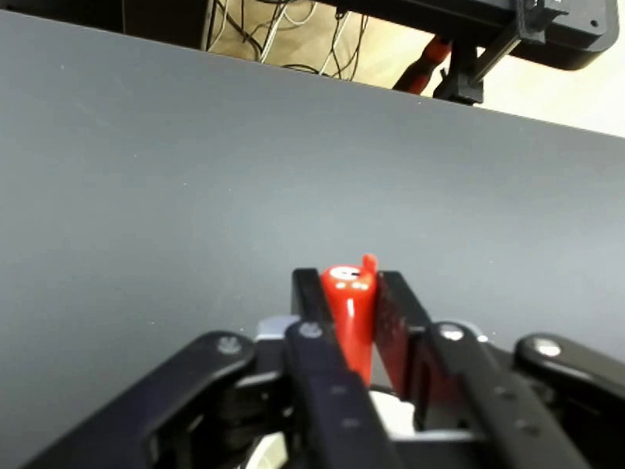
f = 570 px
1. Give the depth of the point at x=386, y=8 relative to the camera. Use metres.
0.422
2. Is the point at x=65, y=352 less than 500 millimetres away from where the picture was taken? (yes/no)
Yes.
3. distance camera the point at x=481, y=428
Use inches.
3.7
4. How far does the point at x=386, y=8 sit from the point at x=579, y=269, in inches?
8.7
